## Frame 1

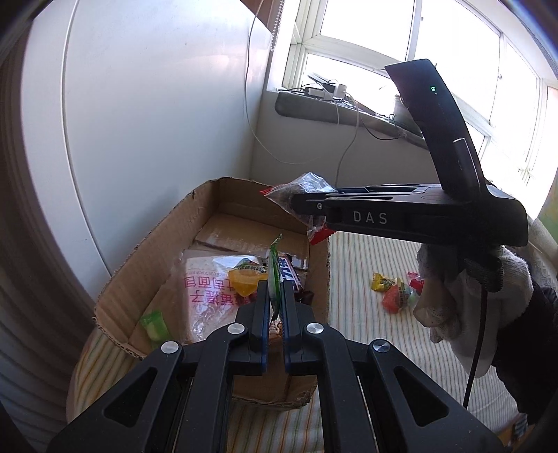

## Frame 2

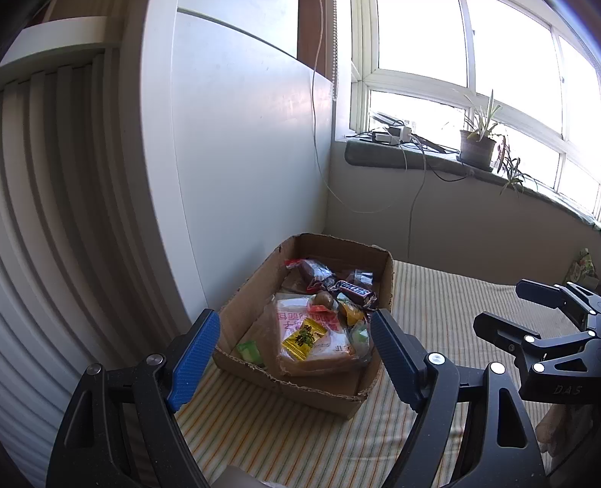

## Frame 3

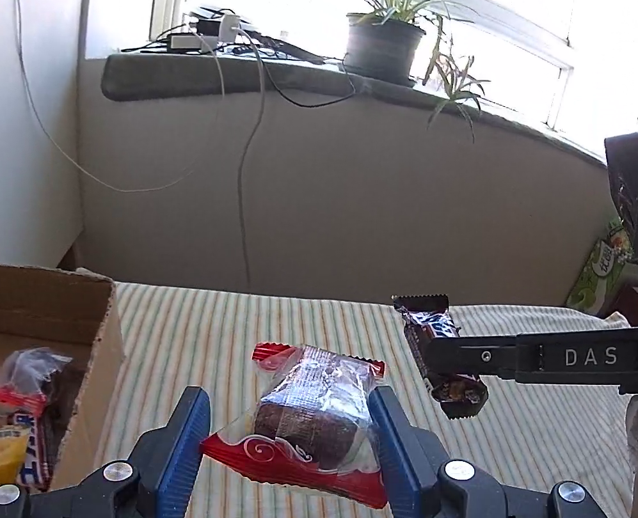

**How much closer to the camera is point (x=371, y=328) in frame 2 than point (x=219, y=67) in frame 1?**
167 mm.

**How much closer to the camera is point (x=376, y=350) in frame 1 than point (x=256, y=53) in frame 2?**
182 mm.

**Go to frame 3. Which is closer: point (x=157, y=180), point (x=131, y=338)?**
Point (x=131, y=338).

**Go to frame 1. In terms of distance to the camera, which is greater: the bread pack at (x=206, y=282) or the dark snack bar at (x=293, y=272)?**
The dark snack bar.

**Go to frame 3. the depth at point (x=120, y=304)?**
Around 299 mm.

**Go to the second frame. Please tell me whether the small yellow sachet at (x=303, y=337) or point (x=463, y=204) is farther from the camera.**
Point (x=463, y=204).

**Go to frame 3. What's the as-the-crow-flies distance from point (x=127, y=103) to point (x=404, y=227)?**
Around 532 mm.

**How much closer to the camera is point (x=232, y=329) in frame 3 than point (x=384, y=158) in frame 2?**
362 mm.

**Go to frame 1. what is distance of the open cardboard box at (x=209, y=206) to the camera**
Around 302 mm.

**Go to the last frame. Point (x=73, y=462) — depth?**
Around 135 mm.

